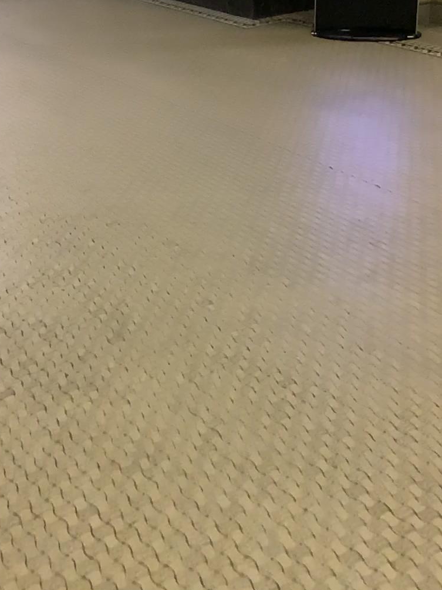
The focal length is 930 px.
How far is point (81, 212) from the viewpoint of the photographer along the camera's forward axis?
3.85 meters

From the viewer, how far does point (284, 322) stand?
299 centimetres

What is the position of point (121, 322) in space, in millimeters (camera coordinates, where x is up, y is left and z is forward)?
(-88, 322, 3016)

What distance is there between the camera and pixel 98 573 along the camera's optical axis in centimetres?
201

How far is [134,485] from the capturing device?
228cm

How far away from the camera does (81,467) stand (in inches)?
92.5

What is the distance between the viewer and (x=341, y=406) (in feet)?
8.42

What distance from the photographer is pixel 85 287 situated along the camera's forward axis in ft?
10.6

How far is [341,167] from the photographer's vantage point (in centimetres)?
424

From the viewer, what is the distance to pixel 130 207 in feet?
12.7

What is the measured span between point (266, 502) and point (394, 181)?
2224 millimetres

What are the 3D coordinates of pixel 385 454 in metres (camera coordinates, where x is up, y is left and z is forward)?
(-0.40, -0.41, 2.37)

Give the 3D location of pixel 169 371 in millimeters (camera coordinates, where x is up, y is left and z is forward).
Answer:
(-222, 151, 2749)
